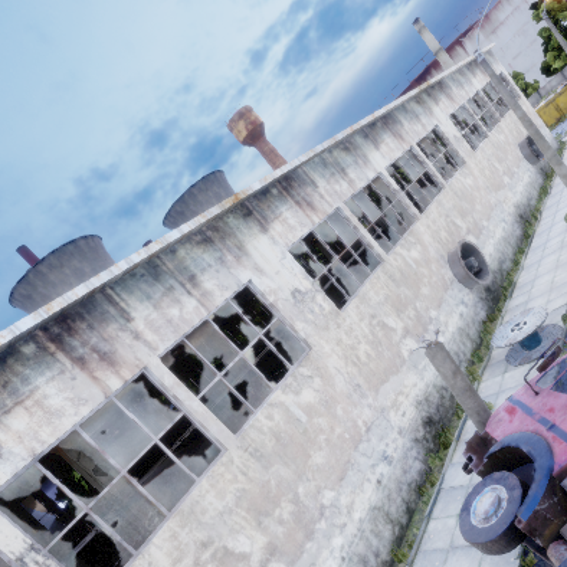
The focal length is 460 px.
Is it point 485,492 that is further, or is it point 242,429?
point 242,429

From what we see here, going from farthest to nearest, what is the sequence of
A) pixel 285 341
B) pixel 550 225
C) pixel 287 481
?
pixel 285 341, pixel 550 225, pixel 287 481

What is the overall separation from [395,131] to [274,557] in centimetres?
1938

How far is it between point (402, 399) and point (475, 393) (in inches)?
240

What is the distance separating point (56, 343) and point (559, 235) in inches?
886

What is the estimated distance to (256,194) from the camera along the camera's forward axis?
15.0m

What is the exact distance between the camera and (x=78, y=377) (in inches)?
367

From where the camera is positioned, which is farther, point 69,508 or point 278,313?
point 69,508

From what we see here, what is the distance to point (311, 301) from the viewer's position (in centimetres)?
1405

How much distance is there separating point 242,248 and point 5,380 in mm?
6891

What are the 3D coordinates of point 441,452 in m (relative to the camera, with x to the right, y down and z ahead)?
(5.04, 5.41, 13.77)

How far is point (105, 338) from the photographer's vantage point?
32.9 feet

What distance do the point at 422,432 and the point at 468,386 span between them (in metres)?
6.42

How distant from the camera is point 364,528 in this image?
11.0 m

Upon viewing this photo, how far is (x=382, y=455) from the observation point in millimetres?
12543

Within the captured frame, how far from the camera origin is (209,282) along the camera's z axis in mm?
12292

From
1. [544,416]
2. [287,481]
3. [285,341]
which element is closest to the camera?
[544,416]

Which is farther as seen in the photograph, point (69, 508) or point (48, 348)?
point (69, 508)

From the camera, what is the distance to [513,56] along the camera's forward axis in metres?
82.2

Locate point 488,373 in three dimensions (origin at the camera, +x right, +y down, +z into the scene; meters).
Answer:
(7.41, 3.27, 15.87)

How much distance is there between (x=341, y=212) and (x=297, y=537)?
37.1 feet

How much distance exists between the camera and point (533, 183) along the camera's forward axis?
102 ft

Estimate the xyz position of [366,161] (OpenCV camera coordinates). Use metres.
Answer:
(3.48, -4.88, 19.83)
